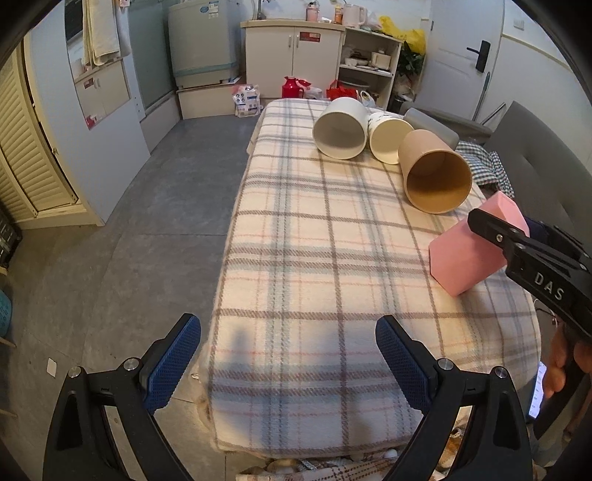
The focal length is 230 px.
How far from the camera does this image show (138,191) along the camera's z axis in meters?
0.98

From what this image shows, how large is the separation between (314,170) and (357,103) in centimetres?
14.0

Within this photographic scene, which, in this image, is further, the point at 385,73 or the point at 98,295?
the point at 385,73

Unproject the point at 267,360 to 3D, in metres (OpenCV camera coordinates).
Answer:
(-0.019, 0.082, 0.139)

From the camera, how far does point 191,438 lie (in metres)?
0.39

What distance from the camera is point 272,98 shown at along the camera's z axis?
1578 millimetres

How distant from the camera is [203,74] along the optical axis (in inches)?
50.55

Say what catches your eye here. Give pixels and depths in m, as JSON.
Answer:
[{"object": "pink cup", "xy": [474, 246], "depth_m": 0.144}]

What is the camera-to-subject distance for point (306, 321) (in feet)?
0.52

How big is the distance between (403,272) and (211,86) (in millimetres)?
1854

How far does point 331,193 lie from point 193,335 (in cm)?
20.4

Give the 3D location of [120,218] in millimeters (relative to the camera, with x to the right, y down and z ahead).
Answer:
(-846, -119, 863)

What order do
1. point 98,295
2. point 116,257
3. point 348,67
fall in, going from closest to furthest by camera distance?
1. point 98,295
2. point 116,257
3. point 348,67

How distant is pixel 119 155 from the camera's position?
889 millimetres

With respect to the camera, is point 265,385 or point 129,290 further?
point 129,290

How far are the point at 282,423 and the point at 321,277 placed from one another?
11.7 centimetres

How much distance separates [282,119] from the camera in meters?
0.37

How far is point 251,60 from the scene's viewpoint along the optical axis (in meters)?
1.31
